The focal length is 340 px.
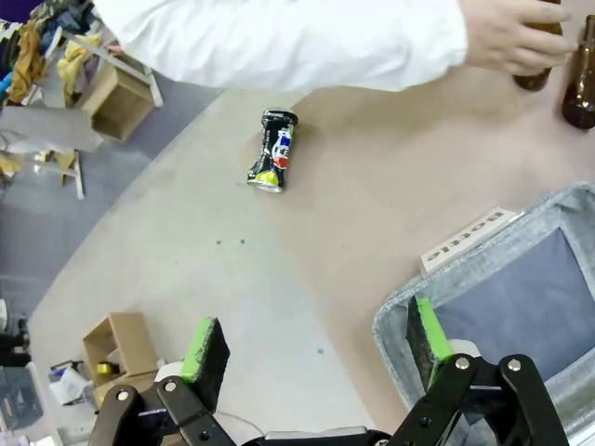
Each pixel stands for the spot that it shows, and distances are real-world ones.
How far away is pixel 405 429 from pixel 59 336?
9.291 feet

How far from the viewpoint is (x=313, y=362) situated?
1313 mm

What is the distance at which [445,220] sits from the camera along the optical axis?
40.2cm

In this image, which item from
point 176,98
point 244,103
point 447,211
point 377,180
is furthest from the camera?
point 176,98

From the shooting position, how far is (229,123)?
1.748 meters

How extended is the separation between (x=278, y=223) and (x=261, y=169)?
0.270 ft

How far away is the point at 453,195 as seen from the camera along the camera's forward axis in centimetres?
40.4

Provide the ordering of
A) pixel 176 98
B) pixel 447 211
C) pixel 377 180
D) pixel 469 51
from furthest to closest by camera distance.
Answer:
1. pixel 176 98
2. pixel 377 180
3. pixel 447 211
4. pixel 469 51

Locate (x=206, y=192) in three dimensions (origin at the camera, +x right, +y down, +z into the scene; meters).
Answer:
(-0.472, -0.184, 1.706)

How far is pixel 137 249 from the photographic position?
183.4 cm

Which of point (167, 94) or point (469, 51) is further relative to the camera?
point (167, 94)

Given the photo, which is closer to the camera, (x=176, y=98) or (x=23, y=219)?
(x=176, y=98)

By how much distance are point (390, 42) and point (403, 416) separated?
0.420 m

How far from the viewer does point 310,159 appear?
0.493m

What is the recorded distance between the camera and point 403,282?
1.334ft

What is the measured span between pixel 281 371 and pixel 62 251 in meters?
2.026

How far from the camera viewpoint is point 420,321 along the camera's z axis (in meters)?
0.131

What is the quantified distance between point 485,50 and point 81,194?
2.670 metres

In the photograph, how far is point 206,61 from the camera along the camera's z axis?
275mm

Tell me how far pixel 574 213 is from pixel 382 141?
281mm

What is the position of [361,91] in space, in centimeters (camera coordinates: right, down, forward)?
(9.8, -21.1, 48.5)

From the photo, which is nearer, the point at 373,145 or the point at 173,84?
the point at 373,145

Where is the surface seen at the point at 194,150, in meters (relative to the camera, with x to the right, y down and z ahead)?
(-0.580, -0.440, 1.809)
